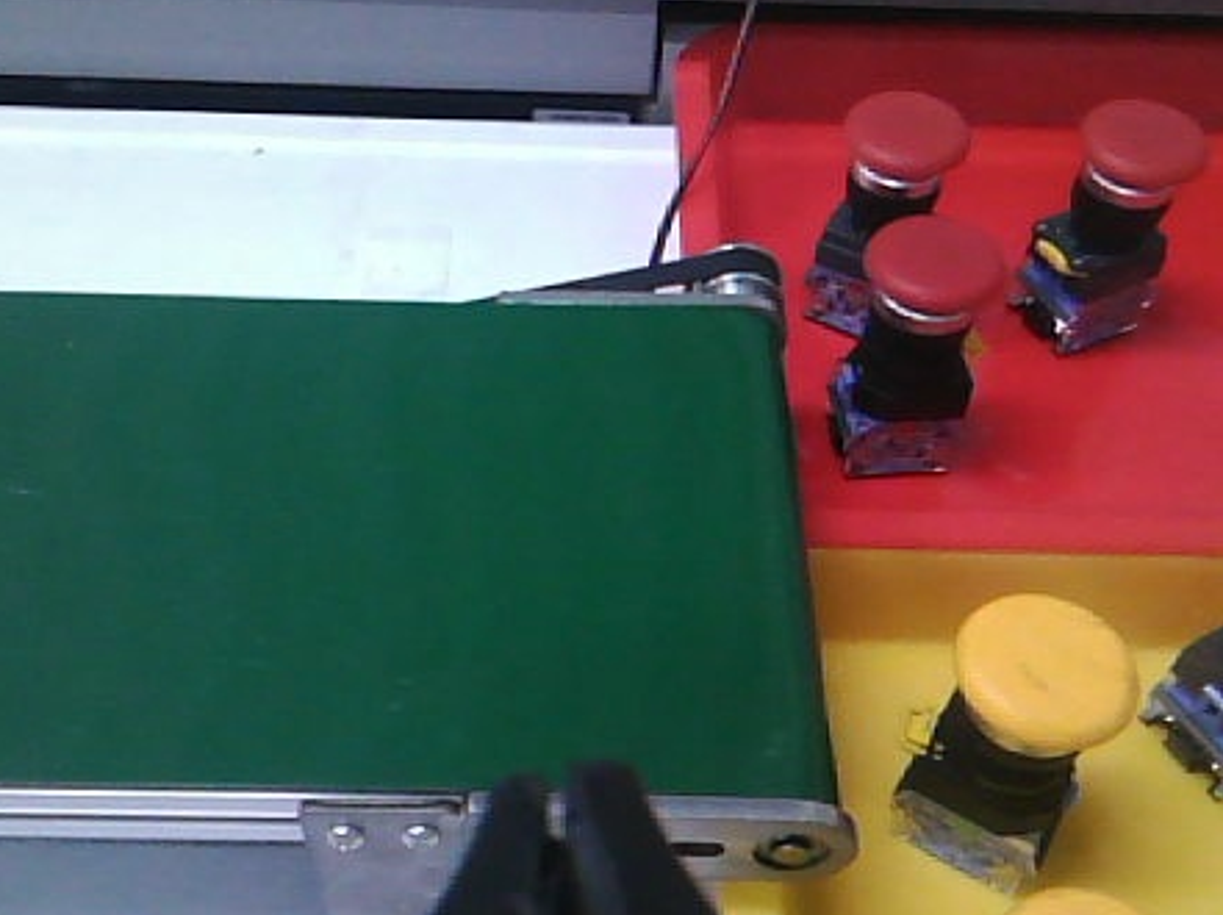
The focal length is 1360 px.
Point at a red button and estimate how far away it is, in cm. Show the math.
Location: (908, 137)
Edge pixels: (847, 137), (969, 137)
Apparent size = 969 - 847 = 122 px
True size: about 3.6 cm
Distance = focal length * true size / apparent size = 1360 * 3.6 / 122 = 40.1 cm
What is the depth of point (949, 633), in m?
0.385
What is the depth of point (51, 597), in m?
0.311
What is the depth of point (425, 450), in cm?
34.0
